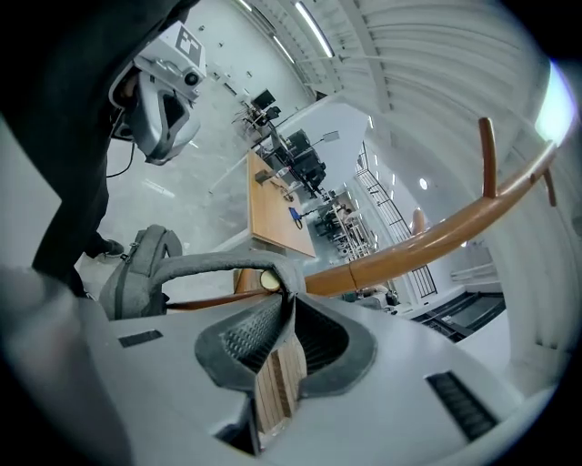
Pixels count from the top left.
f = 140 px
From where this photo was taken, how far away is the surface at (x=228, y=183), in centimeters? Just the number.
187.3
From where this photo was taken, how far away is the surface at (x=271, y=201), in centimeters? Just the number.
114.5
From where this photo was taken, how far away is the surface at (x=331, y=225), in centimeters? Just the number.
403.1
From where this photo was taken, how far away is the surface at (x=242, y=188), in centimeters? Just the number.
209.7
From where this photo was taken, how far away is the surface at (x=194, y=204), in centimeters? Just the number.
128.7
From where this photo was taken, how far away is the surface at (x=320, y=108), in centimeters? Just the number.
255.4
